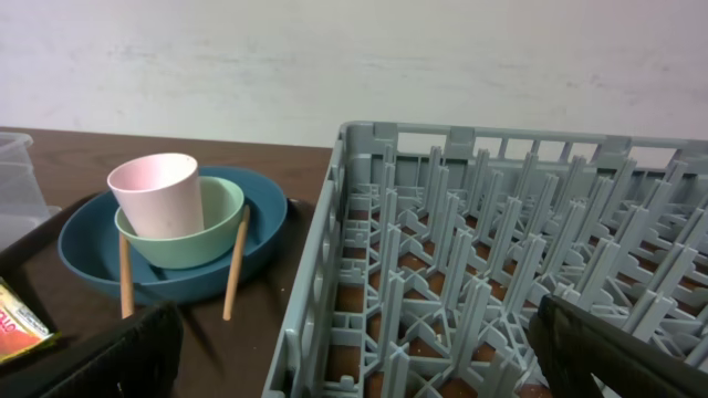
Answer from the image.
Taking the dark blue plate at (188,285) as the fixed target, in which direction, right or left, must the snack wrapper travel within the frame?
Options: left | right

right

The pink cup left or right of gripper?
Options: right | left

left

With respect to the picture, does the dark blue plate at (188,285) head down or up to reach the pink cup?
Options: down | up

up

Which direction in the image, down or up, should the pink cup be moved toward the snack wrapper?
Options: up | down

down

